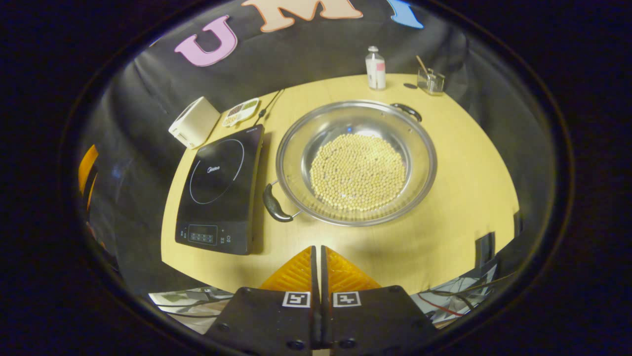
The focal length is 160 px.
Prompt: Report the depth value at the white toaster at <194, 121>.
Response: 452 millimeters

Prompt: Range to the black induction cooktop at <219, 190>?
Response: 309 millimeters

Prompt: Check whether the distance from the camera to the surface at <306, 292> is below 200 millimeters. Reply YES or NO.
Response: YES

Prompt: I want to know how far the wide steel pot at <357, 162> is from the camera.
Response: 321 millimeters

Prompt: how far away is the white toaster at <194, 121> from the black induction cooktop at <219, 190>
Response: 430 millimeters

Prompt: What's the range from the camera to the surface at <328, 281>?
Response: 83 millimeters

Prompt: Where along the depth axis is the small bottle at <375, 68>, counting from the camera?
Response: 345 millimeters

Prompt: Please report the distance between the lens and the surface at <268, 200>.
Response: 259 millimeters

